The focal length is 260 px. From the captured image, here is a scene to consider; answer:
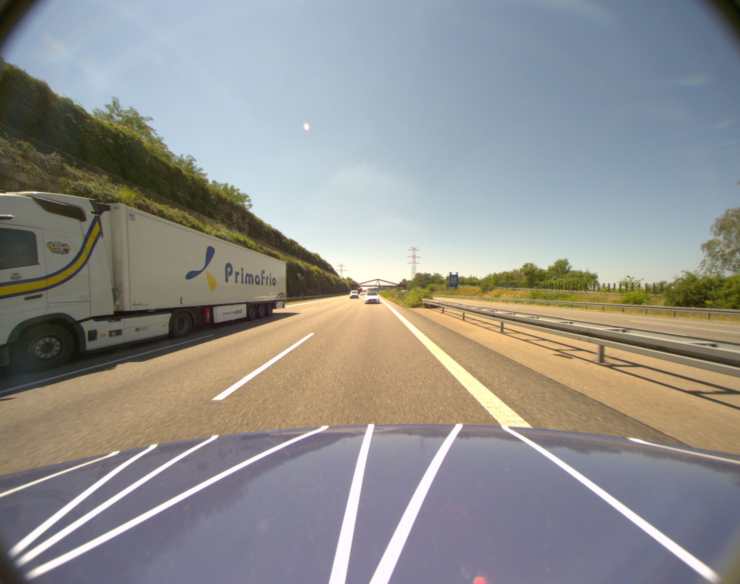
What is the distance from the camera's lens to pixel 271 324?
44.4ft

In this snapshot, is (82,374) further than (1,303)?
Yes

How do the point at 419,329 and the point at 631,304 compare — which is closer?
the point at 419,329

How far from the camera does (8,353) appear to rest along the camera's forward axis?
16.0 feet

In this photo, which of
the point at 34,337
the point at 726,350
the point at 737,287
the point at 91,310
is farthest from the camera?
the point at 737,287

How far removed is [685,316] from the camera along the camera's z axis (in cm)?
2075

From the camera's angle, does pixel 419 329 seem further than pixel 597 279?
No

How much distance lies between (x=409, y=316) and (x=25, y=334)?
46.8ft

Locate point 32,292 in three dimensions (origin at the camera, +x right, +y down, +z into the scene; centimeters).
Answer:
(-682, -5, 523)

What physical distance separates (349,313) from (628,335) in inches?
582

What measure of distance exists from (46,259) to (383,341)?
27.7 feet

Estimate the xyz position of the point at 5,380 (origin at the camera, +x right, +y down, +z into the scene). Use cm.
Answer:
(-750, 176, 532)

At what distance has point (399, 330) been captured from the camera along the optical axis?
10.6 m

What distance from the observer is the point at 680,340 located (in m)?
9.13

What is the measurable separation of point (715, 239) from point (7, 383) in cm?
4899

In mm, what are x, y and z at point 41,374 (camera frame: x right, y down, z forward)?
(-7014, 1702, 5528)

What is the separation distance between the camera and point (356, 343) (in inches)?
328

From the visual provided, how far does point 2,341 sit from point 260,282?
11.1 m

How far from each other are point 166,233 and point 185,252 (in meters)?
1.00

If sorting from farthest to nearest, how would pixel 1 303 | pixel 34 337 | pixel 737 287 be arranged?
pixel 737 287
pixel 34 337
pixel 1 303

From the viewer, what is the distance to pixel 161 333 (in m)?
8.33

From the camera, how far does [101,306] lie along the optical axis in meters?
6.59

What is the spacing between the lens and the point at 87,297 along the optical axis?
626 centimetres
